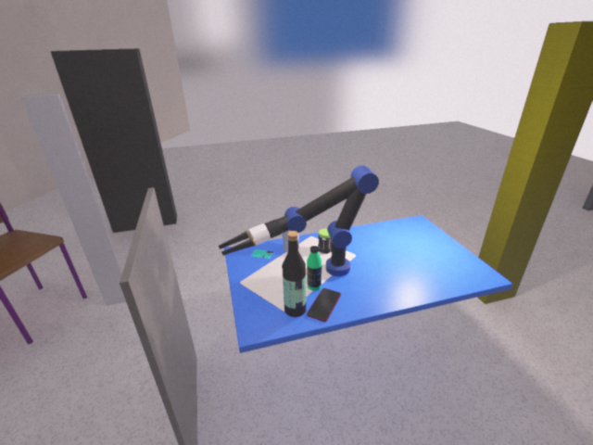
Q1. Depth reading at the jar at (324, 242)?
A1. about 136 cm

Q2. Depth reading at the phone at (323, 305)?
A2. about 112 cm

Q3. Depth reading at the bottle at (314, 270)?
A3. about 115 cm

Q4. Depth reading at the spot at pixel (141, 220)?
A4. about 104 cm

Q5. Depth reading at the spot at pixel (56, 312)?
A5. about 205 cm

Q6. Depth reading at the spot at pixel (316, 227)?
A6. about 291 cm

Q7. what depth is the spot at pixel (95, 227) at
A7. about 185 cm

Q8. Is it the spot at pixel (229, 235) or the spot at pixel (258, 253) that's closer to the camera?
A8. the spot at pixel (258, 253)

